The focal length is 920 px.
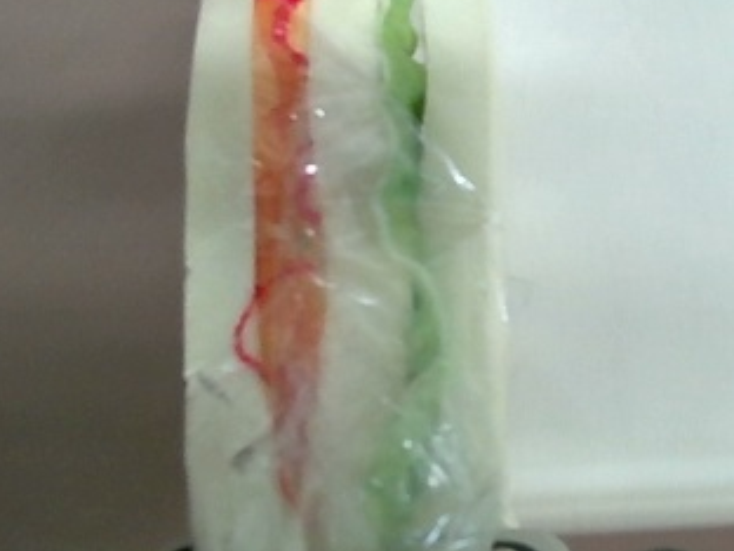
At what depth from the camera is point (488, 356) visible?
0.404ft

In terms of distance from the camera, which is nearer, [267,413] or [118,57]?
[267,413]

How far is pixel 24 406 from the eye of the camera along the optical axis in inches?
12.47

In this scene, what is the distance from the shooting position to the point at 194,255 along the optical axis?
0.408ft

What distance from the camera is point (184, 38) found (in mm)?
268

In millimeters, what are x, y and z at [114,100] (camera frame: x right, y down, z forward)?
(-74, -52, 278)

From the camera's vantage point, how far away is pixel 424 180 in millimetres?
123

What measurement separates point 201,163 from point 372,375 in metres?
0.037

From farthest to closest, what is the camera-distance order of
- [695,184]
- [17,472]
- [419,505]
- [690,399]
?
[17,472] → [690,399] → [695,184] → [419,505]

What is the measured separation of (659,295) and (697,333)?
1.7cm

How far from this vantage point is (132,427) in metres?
0.314

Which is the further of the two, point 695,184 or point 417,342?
point 695,184

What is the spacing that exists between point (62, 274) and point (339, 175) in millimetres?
199

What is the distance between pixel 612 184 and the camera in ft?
0.858

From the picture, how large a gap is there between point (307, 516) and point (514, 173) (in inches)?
6.54

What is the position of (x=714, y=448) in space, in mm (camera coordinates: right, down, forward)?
(110, 55, 285)

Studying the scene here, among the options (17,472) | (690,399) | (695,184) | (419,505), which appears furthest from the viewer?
(17,472)

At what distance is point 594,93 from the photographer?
9.98 inches

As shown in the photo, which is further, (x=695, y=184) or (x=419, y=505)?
(x=695, y=184)

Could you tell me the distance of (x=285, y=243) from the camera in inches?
4.77

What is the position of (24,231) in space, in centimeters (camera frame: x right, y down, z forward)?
(-10.4, -1.4, 29.6)
